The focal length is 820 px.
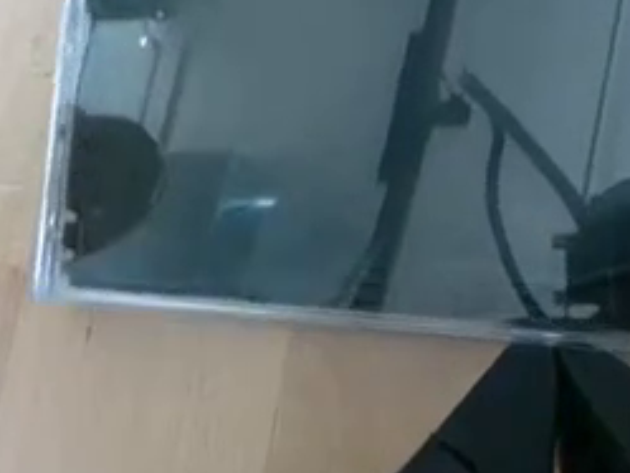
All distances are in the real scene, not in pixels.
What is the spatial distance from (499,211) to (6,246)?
0.272 feet

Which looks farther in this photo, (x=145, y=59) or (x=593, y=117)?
(x=145, y=59)

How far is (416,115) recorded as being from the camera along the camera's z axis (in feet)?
0.37

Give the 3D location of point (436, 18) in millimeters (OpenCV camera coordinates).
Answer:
(17, -30, 113)

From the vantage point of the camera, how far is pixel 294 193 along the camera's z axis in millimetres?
118

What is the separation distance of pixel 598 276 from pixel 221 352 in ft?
0.18

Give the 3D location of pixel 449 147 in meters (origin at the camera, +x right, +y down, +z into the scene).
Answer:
(0.019, -0.012, 0.110)

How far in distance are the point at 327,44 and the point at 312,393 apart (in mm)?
50

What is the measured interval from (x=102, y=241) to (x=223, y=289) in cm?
2.2

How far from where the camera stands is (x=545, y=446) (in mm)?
73

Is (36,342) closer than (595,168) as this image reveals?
No

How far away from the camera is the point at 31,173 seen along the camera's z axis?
0.474 feet

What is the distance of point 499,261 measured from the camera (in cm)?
10.6

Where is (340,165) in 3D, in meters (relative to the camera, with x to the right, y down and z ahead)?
(0.004, -0.010, 0.116)

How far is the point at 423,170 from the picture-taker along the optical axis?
0.11m

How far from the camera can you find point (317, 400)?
0.380ft

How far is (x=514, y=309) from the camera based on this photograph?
104mm

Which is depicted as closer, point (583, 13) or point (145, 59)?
point (583, 13)

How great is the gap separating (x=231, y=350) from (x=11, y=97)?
0.203 feet

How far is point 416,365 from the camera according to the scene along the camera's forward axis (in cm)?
11.0

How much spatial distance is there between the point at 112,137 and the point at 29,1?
0.04 metres
